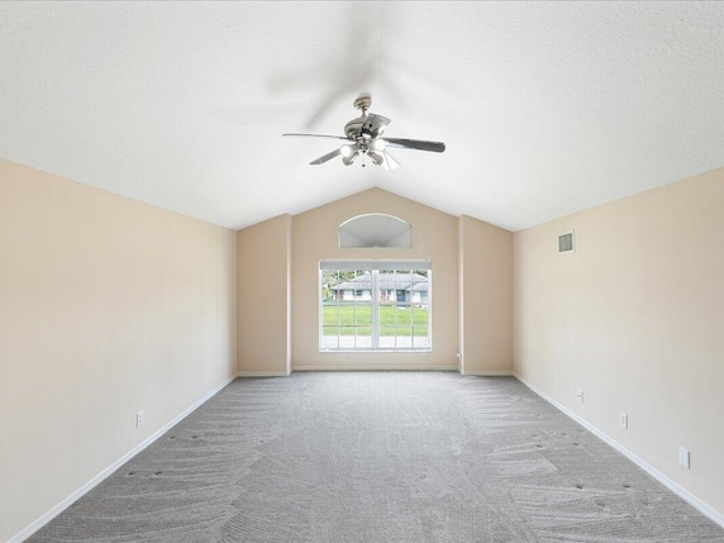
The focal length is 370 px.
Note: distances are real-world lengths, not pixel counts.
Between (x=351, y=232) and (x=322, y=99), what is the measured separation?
3.56 m

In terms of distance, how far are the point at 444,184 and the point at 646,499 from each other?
135 inches

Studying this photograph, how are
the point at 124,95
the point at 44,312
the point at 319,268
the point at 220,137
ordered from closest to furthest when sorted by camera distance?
the point at 124,95
the point at 44,312
the point at 220,137
the point at 319,268

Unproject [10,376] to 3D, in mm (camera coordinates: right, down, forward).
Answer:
(-1977, 591, 2031)

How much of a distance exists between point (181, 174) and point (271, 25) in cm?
173

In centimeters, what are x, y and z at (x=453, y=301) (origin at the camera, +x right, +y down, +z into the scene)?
(148, 49, 607)

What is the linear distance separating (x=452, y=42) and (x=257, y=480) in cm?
311

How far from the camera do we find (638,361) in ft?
10.0

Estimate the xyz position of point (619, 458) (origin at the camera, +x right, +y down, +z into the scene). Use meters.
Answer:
(2.11, 1.54, 3.10)

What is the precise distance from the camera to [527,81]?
2107mm

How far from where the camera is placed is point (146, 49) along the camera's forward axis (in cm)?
164

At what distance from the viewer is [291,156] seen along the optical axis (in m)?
3.48

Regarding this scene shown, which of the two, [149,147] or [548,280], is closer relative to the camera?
[149,147]

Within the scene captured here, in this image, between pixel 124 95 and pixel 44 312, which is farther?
pixel 44 312

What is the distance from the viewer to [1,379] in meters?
1.98

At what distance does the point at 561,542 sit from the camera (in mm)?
2138

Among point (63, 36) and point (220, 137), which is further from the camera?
point (220, 137)

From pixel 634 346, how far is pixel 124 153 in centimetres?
411

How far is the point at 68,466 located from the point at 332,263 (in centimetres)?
415

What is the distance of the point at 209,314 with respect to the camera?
15.4 ft

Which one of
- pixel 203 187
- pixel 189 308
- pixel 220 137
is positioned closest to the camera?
pixel 220 137

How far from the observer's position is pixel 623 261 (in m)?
3.24

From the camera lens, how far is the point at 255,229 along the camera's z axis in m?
5.70
